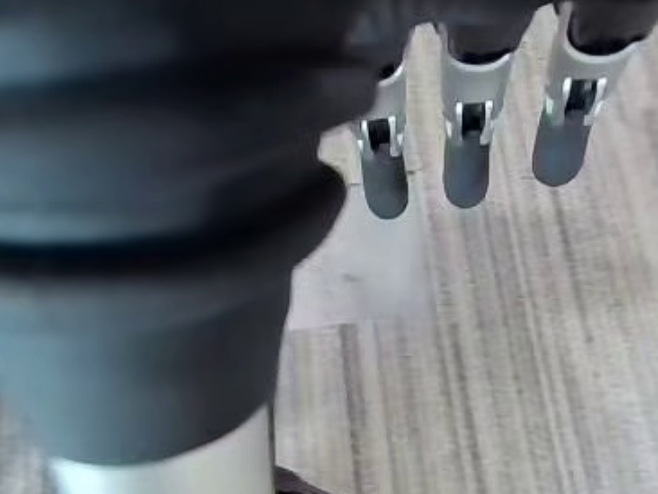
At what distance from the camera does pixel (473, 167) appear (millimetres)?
around 177 millimetres
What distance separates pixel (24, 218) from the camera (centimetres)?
around 6.4 centimetres
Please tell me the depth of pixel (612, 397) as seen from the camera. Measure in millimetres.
around 522 millimetres
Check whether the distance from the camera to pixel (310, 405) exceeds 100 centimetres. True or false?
false
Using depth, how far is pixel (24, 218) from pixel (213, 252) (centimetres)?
around 2.0 centimetres
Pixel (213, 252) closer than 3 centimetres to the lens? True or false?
false
